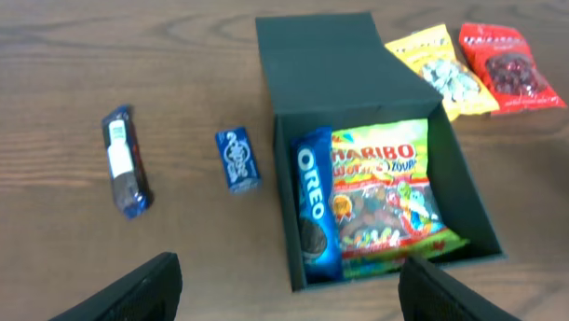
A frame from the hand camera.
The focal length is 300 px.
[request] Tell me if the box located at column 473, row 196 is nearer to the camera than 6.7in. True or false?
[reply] false
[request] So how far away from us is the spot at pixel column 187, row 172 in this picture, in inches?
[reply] 15.0in
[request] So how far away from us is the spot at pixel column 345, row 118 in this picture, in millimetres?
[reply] 356mm
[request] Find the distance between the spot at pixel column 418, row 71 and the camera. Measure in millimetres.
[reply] 436mm
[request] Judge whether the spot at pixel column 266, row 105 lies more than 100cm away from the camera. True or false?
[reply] false
